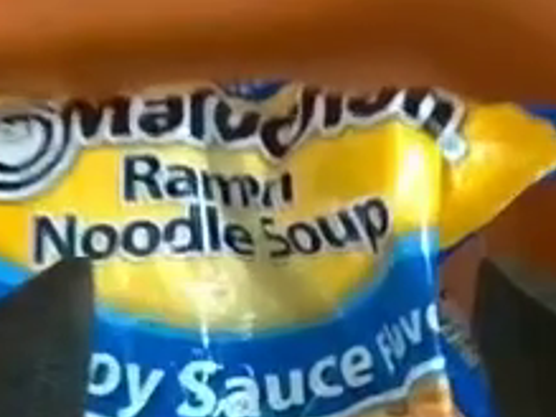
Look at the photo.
[request] From this vantage point, how far off is point (x=432, y=146)?
[reply] approximately 13.1 cm
[request] Camera-to-point (x=105, y=199) range?
[reply] approximately 14.0 cm
[request] Point (x=448, y=413) and point (x=432, y=146): distance?
[reply] approximately 4.0 cm
[request] how far is it point (x=128, y=24) to point (x=506, y=334)
[reply] approximately 9.3 cm
[request] Which is farther away in this picture, point (x=506, y=334) or point (x=128, y=24)?
[reply] point (x=128, y=24)
[request] Is point (x=237, y=110) or point (x=448, y=413) the nearer one?
[reply] point (x=448, y=413)
[request] Estimate how far from the lens point (x=112, y=179) is.
[reply] approximately 14.1 cm
